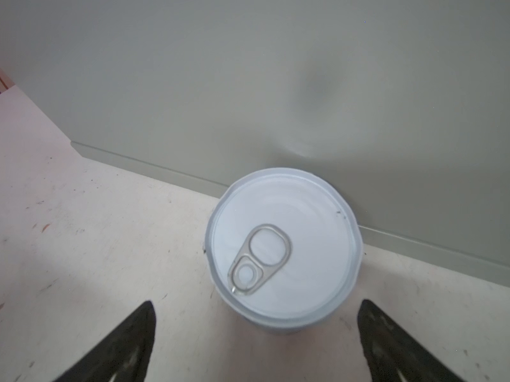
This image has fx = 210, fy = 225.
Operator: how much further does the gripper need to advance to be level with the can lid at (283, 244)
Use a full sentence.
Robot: The remaining forward travel before the fingers are even with the can lid at (283, 244) is 0.7 inches.
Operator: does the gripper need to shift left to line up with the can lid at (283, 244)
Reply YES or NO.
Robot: NO
